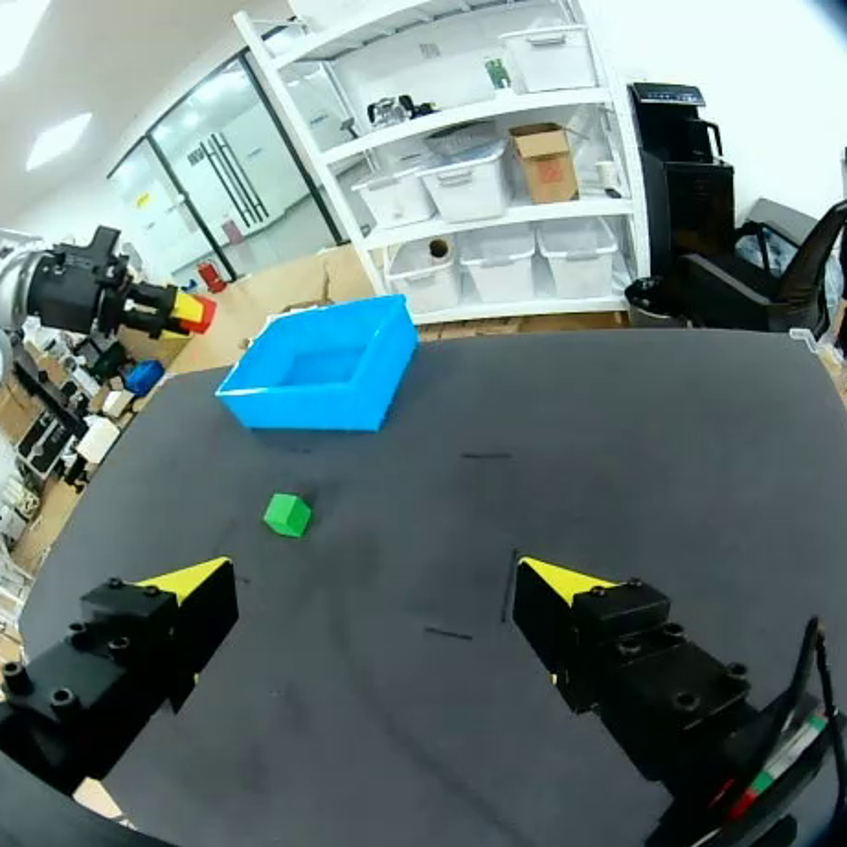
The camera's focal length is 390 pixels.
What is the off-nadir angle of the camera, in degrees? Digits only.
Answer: 46
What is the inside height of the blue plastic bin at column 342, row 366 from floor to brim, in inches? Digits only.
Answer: 2.7
